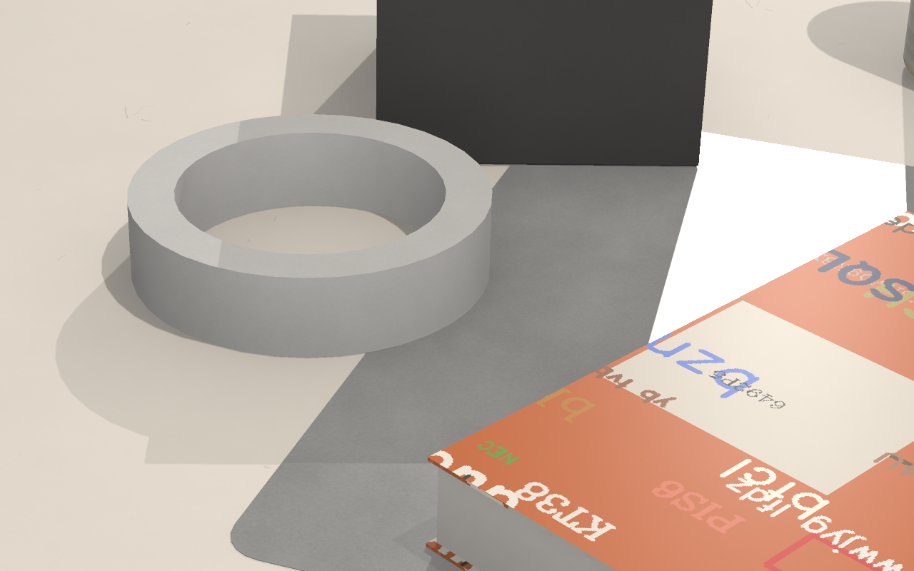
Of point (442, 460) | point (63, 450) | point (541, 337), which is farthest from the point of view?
point (541, 337)

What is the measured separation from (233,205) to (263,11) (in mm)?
164

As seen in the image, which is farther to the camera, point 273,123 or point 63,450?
point 273,123

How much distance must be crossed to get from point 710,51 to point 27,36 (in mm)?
241

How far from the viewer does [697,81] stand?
0.661 m

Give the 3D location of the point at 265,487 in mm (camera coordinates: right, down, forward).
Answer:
(-46, 49, 516)

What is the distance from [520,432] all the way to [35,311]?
0.162m

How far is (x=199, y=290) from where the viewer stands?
1.865 feet

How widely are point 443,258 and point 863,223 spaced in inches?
5.69

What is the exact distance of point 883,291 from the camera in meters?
0.557

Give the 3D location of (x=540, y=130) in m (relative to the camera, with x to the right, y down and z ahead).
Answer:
(0.026, -0.048, 0.668)

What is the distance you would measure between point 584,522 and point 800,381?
0.267 feet

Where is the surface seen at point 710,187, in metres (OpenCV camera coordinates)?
(0.078, -0.030, 0.664)

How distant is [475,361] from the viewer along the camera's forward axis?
0.569m

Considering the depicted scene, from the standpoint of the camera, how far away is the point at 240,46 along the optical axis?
2.470ft

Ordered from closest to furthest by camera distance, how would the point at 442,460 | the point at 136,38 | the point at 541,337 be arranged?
1. the point at 442,460
2. the point at 541,337
3. the point at 136,38

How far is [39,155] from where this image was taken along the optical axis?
2.207 feet

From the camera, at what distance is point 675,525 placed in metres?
0.463

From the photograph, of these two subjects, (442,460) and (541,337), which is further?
(541,337)

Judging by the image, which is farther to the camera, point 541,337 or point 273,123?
point 273,123

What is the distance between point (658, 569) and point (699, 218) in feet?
0.700

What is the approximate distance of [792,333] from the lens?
53.7cm

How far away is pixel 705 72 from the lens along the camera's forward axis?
660mm
